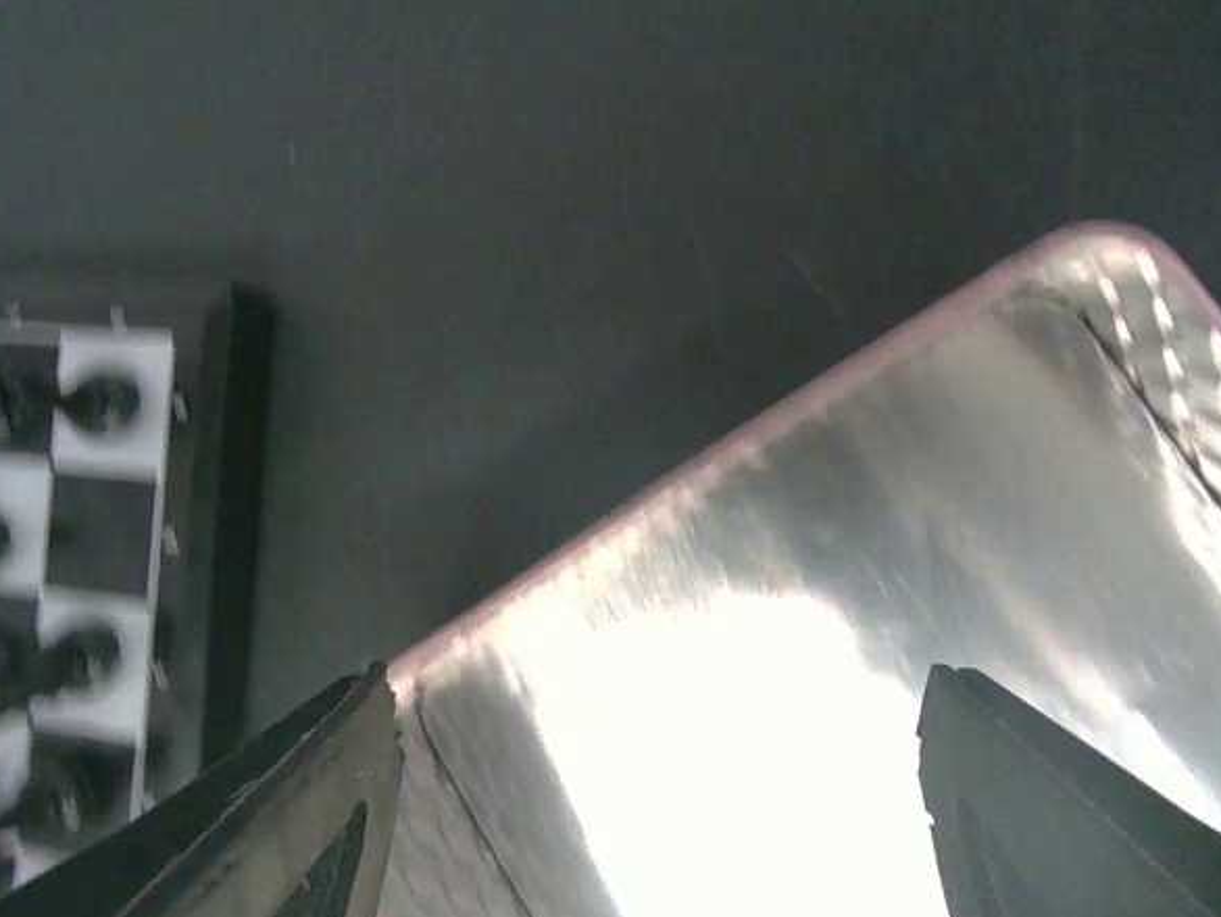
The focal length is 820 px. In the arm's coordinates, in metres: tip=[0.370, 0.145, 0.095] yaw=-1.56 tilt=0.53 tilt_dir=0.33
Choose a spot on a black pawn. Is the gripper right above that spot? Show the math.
Black pawn: at (98, 405)
Spot straight below the gripper: (726, 606)
Offset right in the image ≈ -0.144 m
Offset up in the image ≈ 0.046 m
Image right, in the arm's axes = (cos(yaw), sin(yaw)) = (cos(-1.56), sin(-1.56)) = (0.011, -1.000)
Image up, in the arm's axes = (-sin(yaw), cos(yaw)) = (1.000, 0.011)
Move = offset right * image right + offset up * image up = -0.144 * (0.011, -1.000) + 0.046 * (1.000, 0.011) = (0.044, 0.145) m
Target = tip + move = (0.370, 0.145) + (0.044, 0.145) = (0.414, 0.290) m
Length of the move = sqrt(0.044^2 + 0.145^2) = 0.152 m
Lined up (within 0.02 m)? 0.152 >= 0.02, so no
